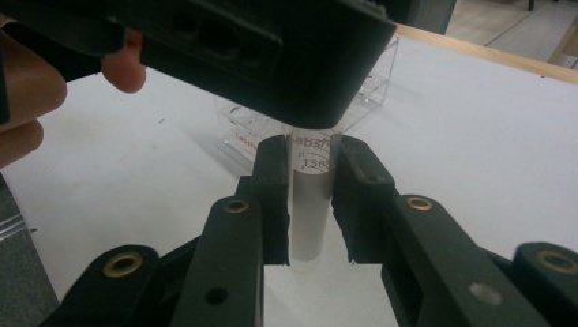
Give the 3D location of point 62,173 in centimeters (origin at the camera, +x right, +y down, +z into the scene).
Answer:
(-19.2, 0.9, 24.9)

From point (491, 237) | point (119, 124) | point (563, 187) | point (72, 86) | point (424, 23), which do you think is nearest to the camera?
point (491, 237)

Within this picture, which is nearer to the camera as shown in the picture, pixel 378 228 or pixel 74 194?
pixel 378 228

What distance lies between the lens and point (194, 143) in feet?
0.90

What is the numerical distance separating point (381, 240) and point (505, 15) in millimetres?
3275

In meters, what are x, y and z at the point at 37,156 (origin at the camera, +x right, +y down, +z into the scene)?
(-0.227, -0.007, 0.266)

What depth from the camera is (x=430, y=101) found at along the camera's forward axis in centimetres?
31.8

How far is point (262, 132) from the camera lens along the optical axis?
0.745 ft

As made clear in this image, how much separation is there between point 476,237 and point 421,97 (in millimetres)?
177

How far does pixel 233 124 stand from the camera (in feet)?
0.81

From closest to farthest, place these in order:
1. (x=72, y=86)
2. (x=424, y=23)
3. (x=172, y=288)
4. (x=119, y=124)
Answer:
(x=172, y=288) → (x=119, y=124) → (x=72, y=86) → (x=424, y=23)

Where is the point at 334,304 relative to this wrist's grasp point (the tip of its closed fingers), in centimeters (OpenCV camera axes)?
(1.8, 7.4, 5.7)

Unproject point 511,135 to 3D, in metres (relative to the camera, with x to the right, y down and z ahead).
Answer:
(0.210, -0.026, 0.276)

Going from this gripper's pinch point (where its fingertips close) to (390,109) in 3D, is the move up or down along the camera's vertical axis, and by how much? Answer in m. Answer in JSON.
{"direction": "up", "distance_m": 0.062}

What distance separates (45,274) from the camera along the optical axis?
0.613 feet

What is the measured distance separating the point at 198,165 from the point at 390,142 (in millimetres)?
172

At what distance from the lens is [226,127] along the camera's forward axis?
25.7 centimetres

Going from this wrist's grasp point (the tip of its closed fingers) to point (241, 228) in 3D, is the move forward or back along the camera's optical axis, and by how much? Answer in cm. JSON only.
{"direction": "back", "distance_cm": 4.8}

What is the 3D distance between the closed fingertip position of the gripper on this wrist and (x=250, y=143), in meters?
0.14

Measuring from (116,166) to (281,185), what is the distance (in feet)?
0.76

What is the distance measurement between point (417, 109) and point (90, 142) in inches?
12.78

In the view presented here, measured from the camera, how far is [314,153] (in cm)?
8.3

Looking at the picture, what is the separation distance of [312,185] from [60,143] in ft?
0.96

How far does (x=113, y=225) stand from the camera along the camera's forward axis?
0.21 metres

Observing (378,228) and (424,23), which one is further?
(424,23)

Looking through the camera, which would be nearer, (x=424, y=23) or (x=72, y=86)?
(x=72, y=86)

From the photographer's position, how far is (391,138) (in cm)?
27.5
